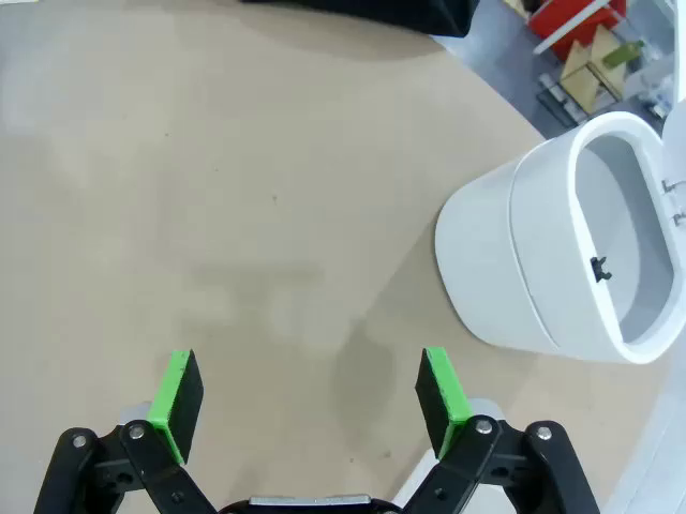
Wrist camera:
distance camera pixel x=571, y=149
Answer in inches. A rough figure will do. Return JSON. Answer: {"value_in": 6}
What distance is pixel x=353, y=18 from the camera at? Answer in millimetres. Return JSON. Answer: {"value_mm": 279}
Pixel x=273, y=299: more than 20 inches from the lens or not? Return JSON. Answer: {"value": false}
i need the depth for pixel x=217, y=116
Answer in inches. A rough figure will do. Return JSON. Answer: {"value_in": 10}
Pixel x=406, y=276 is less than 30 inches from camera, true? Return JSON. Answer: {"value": true}
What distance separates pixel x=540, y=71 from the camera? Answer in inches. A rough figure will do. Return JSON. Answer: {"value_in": 59}
